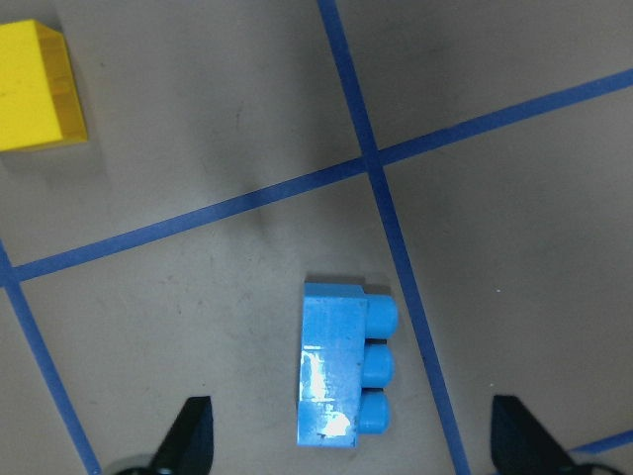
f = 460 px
camera to the spot at pixel (75, 326) distance pls
Options: 53.6 cm | 16.2 cm | 29.5 cm
29.5 cm

So how far away from us is the spot at pixel (467, 409) in this picture?
Options: 8.2 cm | 61.3 cm | 16.0 cm | 31.4 cm
31.4 cm

I want to know how far the spot at pixel (593, 434) is from the camera.
Options: 32.0 cm | 16.0 cm
32.0 cm

What depth does the camera see the spot at pixel (163, 351) at?
Options: 51.4 cm | 30.0 cm
30.0 cm

depth from camera for the spot at pixel (371, 261)
Options: 29.4 cm | 51.6 cm | 16.8 cm
29.4 cm

How far does the camera sit from the spot at pixel (221, 424)?
Options: 30.9 cm | 20.4 cm | 13.5 cm
30.9 cm

Based on this photo, what's the distance between the spot at pixel (221, 424) and the spot at pixel (371, 261)?
Options: 7.6 cm | 14.9 cm
14.9 cm

